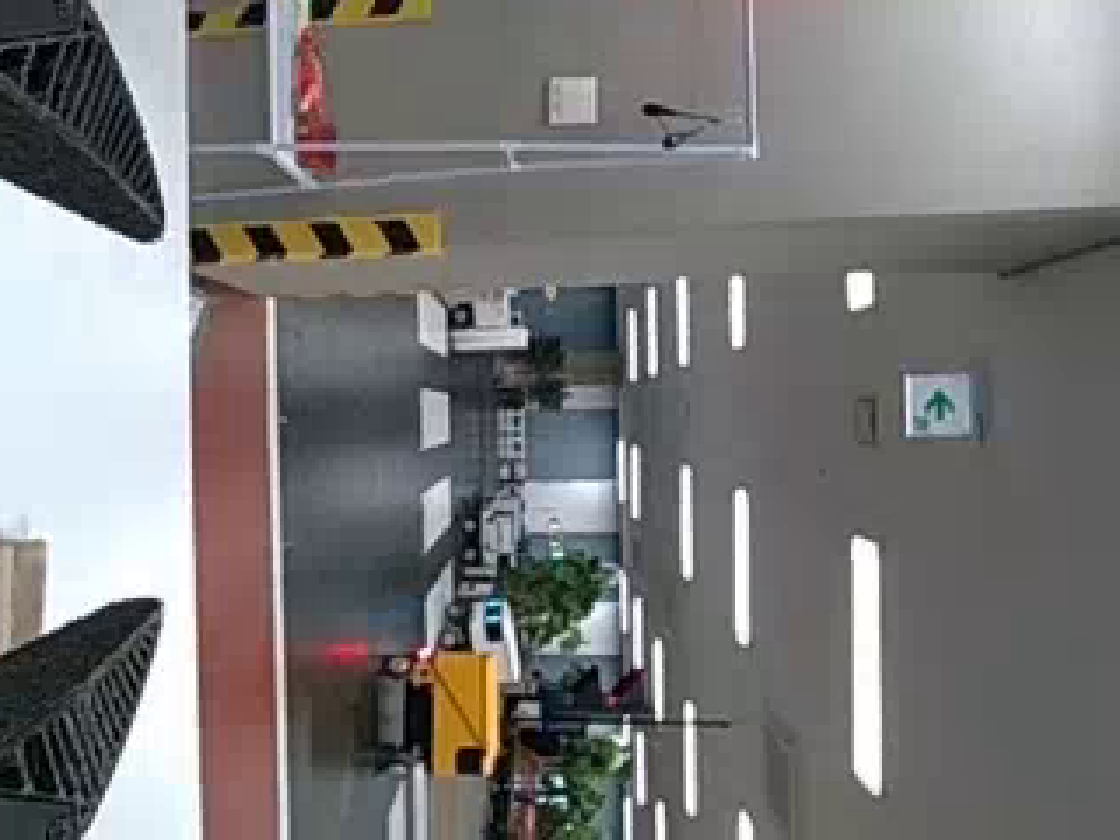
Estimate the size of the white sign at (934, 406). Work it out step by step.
True size ≈ 24.4 cm
Endpoints: (904, 406), (974, 406)
Size in the image = 974 − 904 = 70 px
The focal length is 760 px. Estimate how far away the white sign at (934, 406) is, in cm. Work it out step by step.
Distance = focal length × true size ÷ size in the image = 760 × 24.4 ÷ 70 = 264.9 cm
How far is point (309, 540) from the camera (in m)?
3.518
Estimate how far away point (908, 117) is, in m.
1.882
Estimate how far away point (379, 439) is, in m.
5.099
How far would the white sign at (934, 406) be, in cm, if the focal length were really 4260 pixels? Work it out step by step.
Distance = focal length × true size ÷ size in the image = 4260 × 24.4 ÷ 70 = 1484.9 cm
